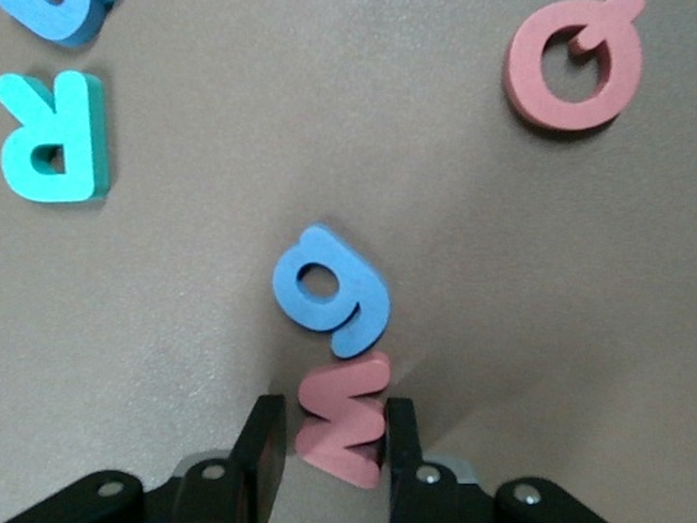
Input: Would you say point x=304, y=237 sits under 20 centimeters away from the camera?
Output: Yep.
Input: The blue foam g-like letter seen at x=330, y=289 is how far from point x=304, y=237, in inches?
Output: Somewhere around 0.7 inches.
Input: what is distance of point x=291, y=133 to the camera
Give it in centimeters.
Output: Roughly 15.1 centimeters from the viewpoint.
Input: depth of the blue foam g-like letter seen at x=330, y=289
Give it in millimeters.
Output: Close to 156 millimeters.
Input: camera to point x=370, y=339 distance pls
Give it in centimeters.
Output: The camera is 14.9 centimeters from point x=370, y=339.
